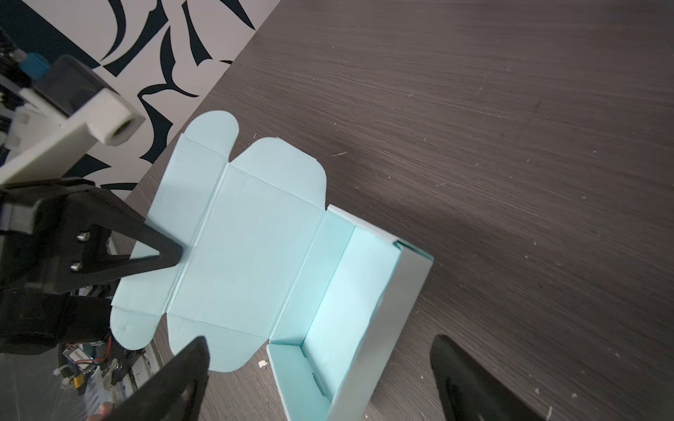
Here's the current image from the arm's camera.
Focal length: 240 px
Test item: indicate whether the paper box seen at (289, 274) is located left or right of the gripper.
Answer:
Left.
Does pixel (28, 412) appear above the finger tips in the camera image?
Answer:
No.
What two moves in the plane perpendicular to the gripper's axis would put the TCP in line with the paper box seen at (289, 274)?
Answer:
3.1 cm to the left, then 7.1 cm down.
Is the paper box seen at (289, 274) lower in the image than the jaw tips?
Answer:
No.
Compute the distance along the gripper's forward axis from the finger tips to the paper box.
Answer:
12.4 cm.
